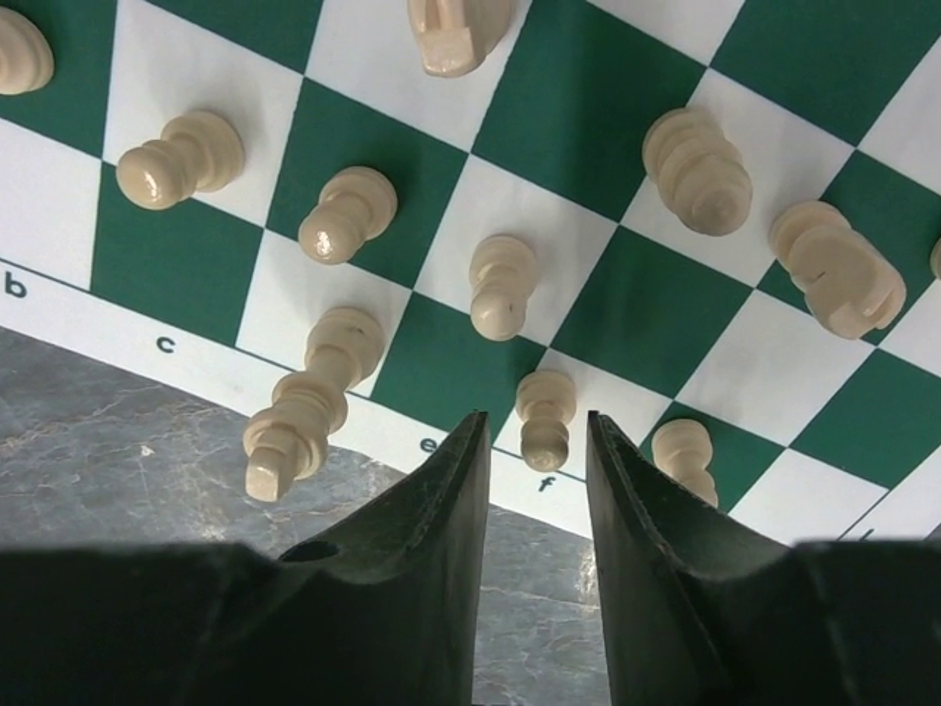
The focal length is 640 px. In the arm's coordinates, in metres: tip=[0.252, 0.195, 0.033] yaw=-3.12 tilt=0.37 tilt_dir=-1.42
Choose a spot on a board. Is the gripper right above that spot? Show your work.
Board: at (935, 113)
Where the gripper would land: (538, 417)
Offset right in the picture ≈ 0.082 m
Offset up in the picture ≈ 0.068 m
Picture right, in the arm's axes = (cos(yaw), sin(yaw)) = (cos(-3.12), sin(-3.12)) = (-1.000, -0.022)
Picture up, in the arm's axes = (-sin(yaw), cos(yaw)) = (0.022, -1.000)
Move = offset right * picture right + offset up * picture up = 0.082 * (-1.000, -0.022) + 0.068 * (0.022, -1.000) = (-0.081, -0.070) m
New position = tip + move = (0.252, 0.195) + (-0.081, -0.070) = (0.171, 0.125) m
Length of the move = sqrt((-0.081)^2 + (-0.070)^2) = 0.107 m
Lined up (within 0.02 m)? 0.107 >= 0.02, so no
